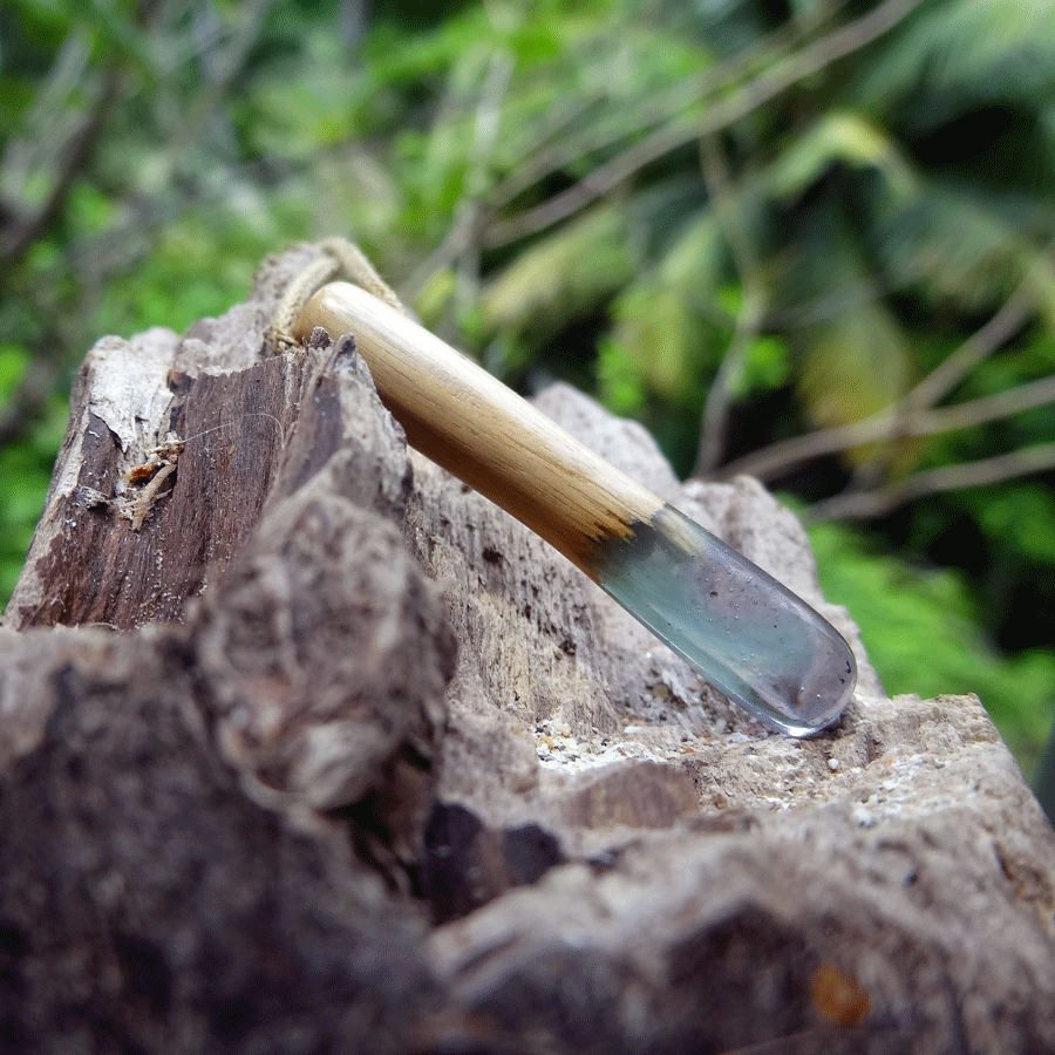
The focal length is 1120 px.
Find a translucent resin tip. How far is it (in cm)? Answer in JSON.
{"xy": [730, 623], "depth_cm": 9.2}
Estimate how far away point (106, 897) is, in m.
0.062
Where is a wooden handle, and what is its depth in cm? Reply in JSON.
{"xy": [484, 427], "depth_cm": 9.2}
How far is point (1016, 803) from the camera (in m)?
0.074
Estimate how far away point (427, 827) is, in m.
0.069
